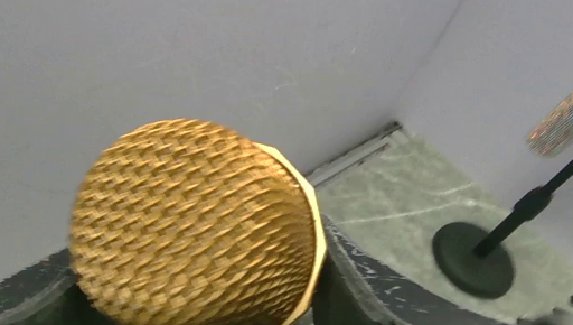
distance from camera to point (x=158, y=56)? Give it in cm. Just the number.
33.7

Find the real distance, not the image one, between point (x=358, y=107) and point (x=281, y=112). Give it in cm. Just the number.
18.9

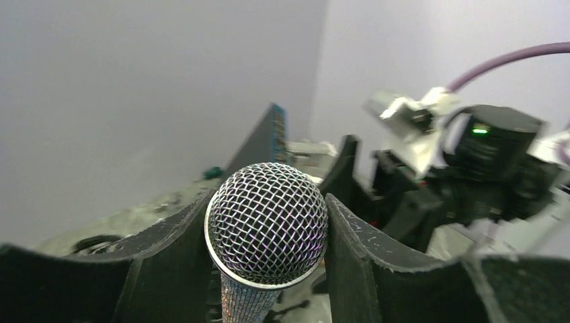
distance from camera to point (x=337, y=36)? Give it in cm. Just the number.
97.6

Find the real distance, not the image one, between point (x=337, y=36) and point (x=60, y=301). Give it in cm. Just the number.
105.6

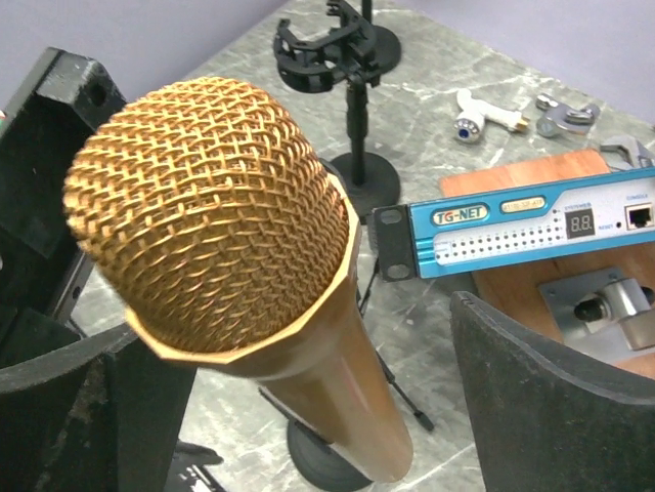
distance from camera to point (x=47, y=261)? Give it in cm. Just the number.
17.6

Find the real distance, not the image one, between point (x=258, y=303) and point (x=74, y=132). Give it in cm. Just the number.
12.6

